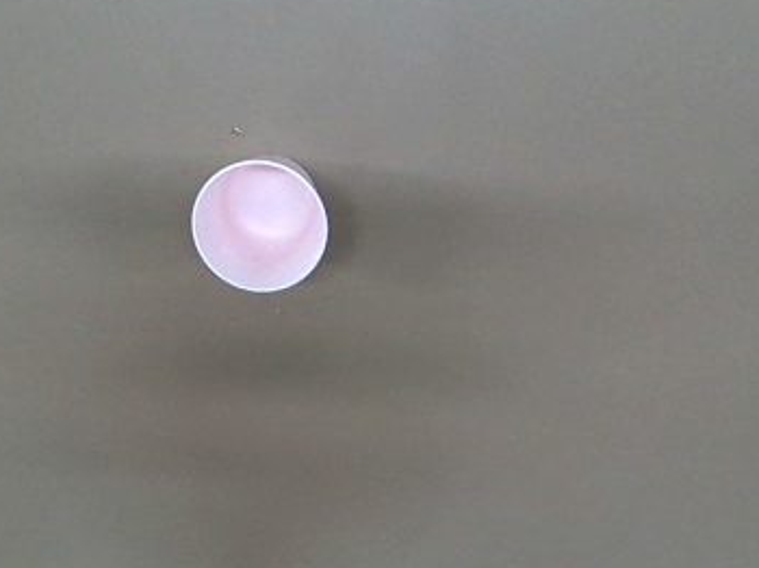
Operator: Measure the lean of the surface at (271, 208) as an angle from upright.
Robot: 87 deg
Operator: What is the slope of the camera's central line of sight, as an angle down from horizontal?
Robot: 72 deg
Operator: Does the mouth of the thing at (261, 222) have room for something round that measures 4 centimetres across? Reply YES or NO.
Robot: YES
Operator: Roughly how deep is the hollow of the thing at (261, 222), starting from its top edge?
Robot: 8 centimetres
